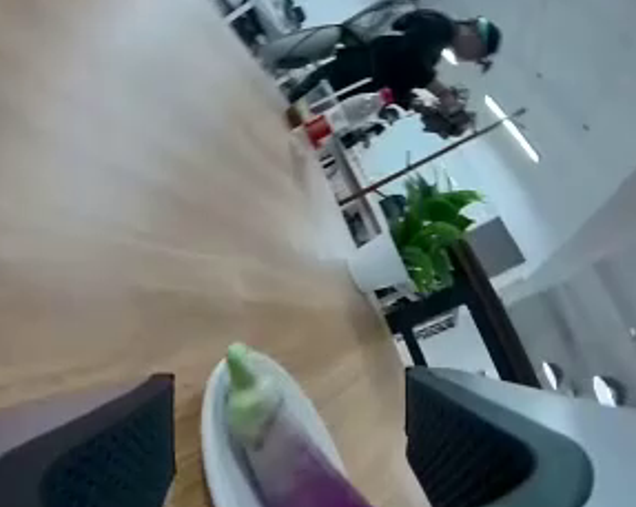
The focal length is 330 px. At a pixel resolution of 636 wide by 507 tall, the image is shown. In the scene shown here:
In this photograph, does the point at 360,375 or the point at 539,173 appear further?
the point at 539,173

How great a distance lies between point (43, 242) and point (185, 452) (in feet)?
0.358

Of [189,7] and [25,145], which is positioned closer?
[25,145]

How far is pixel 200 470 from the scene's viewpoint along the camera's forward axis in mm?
138

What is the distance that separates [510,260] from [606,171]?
176.2 centimetres

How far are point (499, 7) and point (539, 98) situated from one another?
53.96 inches

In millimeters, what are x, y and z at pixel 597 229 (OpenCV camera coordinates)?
(1881, -123, 1904)

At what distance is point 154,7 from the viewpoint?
10.96 inches

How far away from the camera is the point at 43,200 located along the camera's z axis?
0.111 metres

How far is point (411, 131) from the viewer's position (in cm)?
539.7

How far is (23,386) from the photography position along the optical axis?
0.081m

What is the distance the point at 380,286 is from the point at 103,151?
20.60 inches

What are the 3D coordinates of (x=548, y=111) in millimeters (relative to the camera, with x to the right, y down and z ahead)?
(3238, -1896, 3916)

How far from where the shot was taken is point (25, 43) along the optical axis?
0.114 meters

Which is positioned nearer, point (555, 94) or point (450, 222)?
point (450, 222)

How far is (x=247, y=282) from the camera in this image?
0.845 feet

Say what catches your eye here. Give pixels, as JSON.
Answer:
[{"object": "eggplant", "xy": [318, 492]}]

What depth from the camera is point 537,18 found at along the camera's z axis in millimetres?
3036
